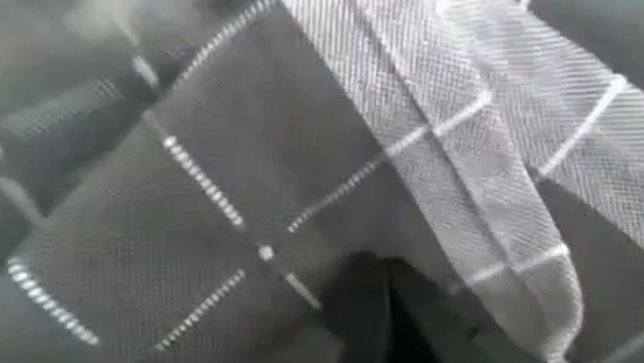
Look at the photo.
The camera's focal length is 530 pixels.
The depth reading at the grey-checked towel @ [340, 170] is 0.092 m.
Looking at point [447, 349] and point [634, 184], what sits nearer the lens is point [447, 349].
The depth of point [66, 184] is 0.098 m.
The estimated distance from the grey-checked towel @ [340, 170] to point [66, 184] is 0.051 m.
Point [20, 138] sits 0.097 m from the camera.
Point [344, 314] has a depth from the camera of 0.076 m.
